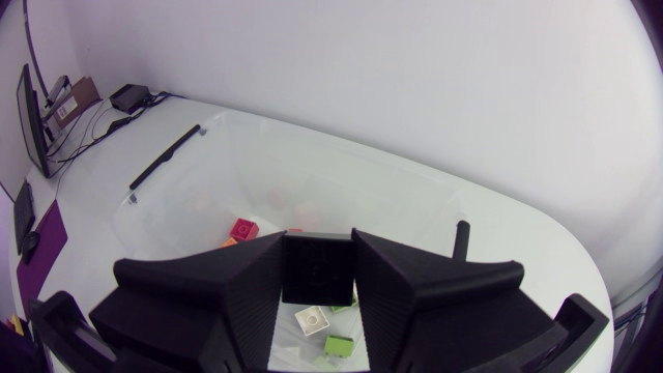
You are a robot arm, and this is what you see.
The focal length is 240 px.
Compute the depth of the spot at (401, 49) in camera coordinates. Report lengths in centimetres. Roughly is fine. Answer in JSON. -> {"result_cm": 33}
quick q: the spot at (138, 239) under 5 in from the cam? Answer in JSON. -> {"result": false}
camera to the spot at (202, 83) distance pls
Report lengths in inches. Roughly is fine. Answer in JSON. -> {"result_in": 23}
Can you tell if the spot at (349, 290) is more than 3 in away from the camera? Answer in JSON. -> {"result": true}
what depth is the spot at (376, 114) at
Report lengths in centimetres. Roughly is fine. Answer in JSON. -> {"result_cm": 44}
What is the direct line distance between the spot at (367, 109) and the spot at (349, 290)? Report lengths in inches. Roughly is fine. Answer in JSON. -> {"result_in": 16}
